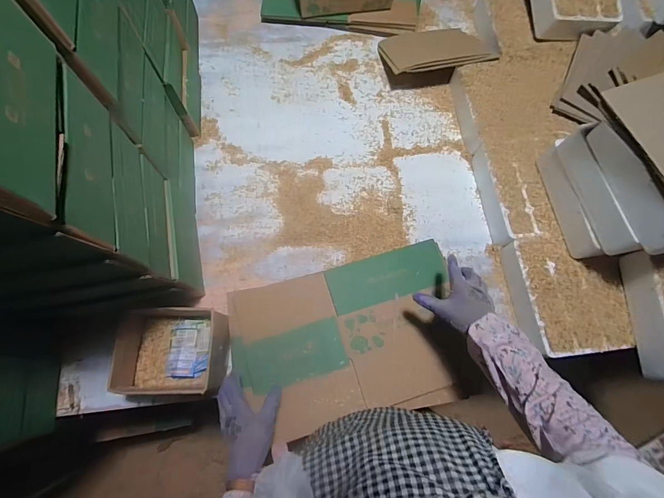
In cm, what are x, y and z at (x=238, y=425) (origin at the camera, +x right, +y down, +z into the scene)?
(-14.0, 26.5, 52.7)

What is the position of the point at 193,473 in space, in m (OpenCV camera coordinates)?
(-0.515, 0.836, 1.305)

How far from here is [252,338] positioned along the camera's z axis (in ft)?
2.213

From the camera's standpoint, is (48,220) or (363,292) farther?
(363,292)

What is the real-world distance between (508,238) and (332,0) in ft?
2.470

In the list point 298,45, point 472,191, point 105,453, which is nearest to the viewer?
point 472,191

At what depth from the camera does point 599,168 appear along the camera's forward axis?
0.632m

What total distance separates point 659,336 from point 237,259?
81.6 cm

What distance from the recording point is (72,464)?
115.3 centimetres

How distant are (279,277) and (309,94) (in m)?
0.493

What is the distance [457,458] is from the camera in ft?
1.003

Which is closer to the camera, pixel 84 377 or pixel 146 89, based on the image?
pixel 146 89

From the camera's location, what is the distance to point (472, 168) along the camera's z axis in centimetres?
86.3

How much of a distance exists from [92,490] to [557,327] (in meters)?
1.528

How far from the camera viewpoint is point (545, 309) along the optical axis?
685mm

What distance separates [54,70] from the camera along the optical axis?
0.339m

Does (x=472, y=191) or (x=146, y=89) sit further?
(x=472, y=191)

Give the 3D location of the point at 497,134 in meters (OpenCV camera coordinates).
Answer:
(0.383, -0.264, 0.811)

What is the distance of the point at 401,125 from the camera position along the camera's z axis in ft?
2.943

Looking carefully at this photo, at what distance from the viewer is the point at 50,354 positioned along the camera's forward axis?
0.637 meters

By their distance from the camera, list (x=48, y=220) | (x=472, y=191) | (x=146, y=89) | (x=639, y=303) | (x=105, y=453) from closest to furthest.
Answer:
1. (x=48, y=220)
2. (x=146, y=89)
3. (x=639, y=303)
4. (x=472, y=191)
5. (x=105, y=453)

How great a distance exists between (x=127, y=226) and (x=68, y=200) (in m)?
0.108

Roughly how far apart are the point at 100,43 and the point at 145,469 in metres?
1.399
